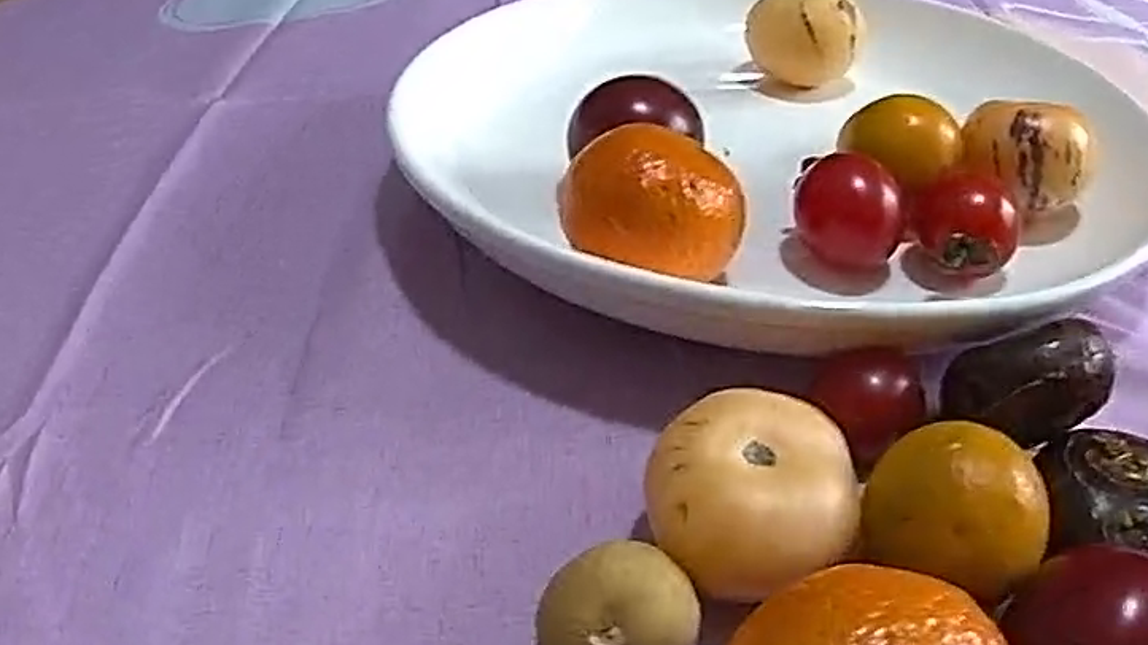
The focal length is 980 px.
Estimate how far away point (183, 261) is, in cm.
29.6
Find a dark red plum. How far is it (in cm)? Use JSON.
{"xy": [1112, 618], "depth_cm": 14.9}
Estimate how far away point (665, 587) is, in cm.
17.0
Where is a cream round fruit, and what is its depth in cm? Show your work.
Position in the image: (749, 491)
Endpoints: (650, 539), (846, 441)
Apparent span = √((846 − 650)² + (539 − 441)²) = 219 px
Actual span ≈ 4.3 cm
Distance from the camera = focal length × actual span / apparent span = 980 × 4.3 / 219 = 19.2 cm
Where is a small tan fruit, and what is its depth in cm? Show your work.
Position in the image: (619, 618)
Endpoints: (536, 615), (700, 621)
Apparent span = √((700 − 536)² + (621 − 615)²) = 164 px
Actual span ≈ 2.9 cm
Distance from the camera = focal length × actual span / apparent span = 980 × 2.9 / 164 = 17.3 cm
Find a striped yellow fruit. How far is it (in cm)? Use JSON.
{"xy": [1027, 158], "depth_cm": 26.8}
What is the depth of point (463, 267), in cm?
28.9
